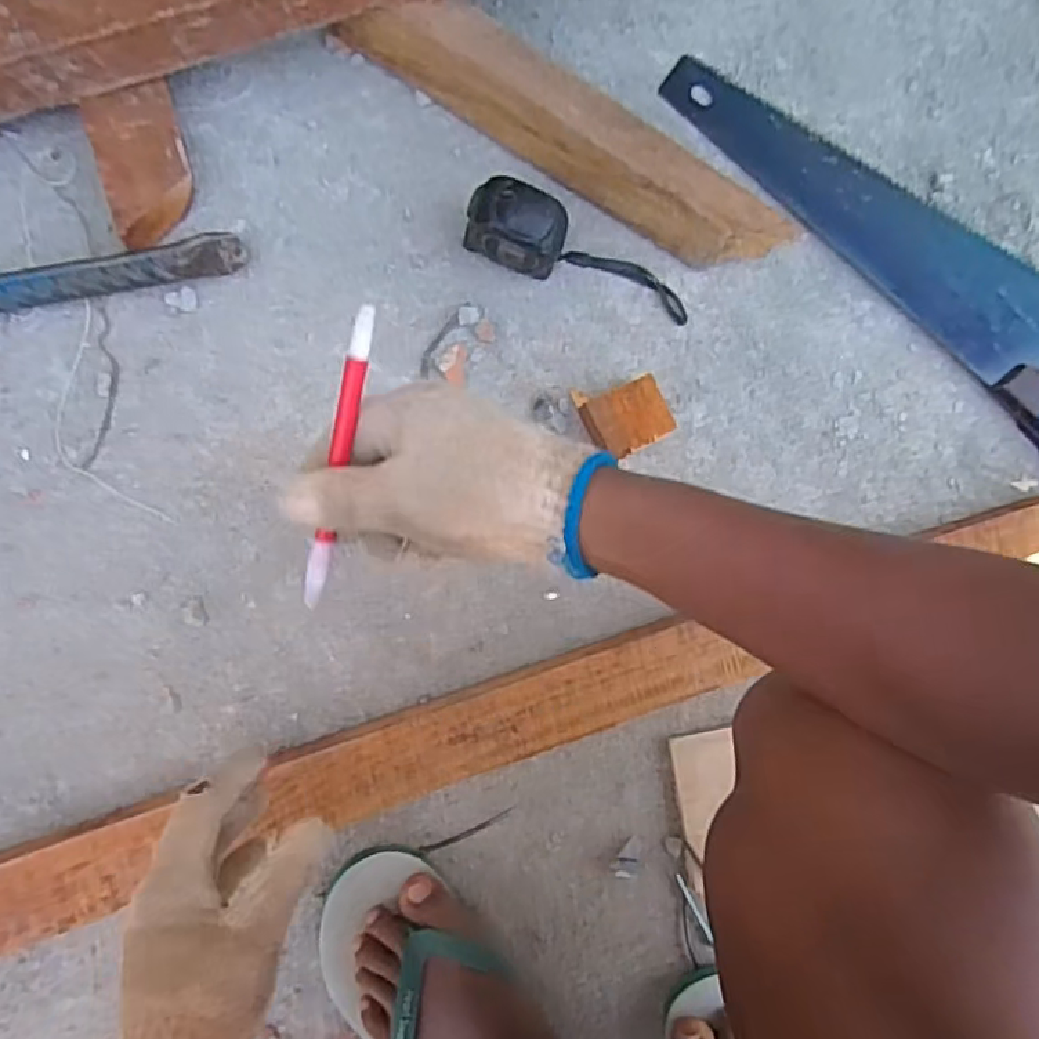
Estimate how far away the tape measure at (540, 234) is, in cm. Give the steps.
Opposite edges: (466, 209), (688, 316)
Actual size: about 18.5 cm
Size in pixels = sqrt((688 - 466)^2 + (316 - 209)^2) = 246 px
Focal length: about 770 px
Distance = focal length * actual size / size in pixels = 770 * 18.5 / 246 = 57.9 cm
